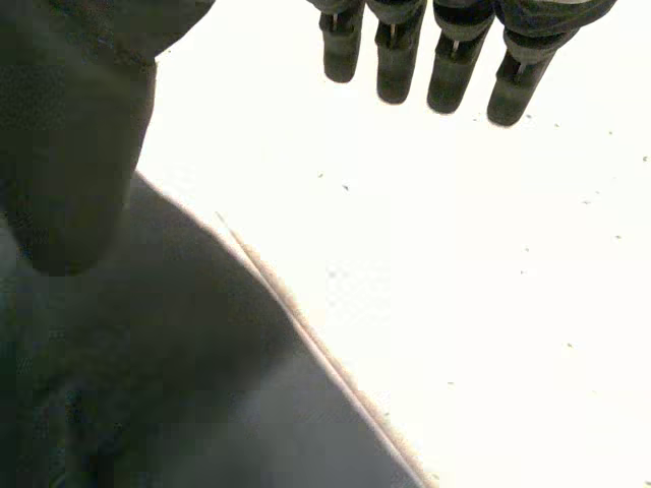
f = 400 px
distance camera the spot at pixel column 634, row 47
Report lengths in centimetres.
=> Around 44.9 cm.
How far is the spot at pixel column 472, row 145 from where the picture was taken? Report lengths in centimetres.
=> Around 49.4 cm.
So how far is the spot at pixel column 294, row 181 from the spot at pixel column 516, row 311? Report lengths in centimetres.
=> Around 32.7 cm.
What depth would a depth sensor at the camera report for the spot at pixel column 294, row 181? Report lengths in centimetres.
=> Around 55.4 cm.
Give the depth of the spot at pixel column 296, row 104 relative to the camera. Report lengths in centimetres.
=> Around 55.5 cm.
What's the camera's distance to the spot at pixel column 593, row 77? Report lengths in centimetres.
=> Around 46.0 cm.
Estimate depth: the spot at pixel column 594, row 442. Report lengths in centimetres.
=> Around 45.5 cm.
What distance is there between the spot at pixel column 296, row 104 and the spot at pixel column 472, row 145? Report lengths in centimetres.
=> Around 24.0 cm.
